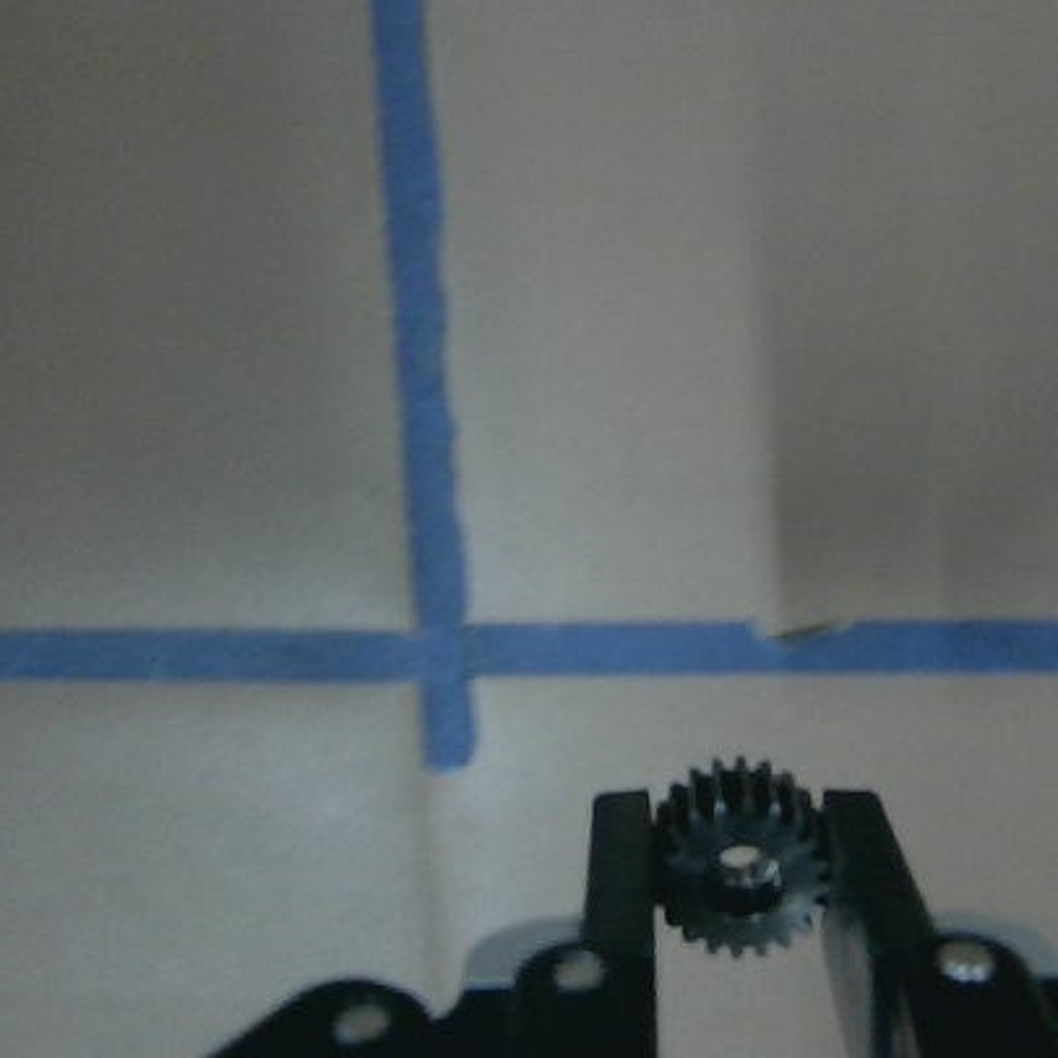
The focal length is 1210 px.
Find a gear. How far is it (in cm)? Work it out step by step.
Location: (741, 882)
Edge pixels: (738, 759), (746, 947)
Apparent span = √((746 - 738)² + (947 - 759)²) = 188 px
Real span ≈ 2.2 cm
Distance = focal length × real span / apparent span = 1210 × 2.2 / 188 = 14.2 cm
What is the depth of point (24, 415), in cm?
20.1
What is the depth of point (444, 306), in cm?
19.2
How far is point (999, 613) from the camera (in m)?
0.19
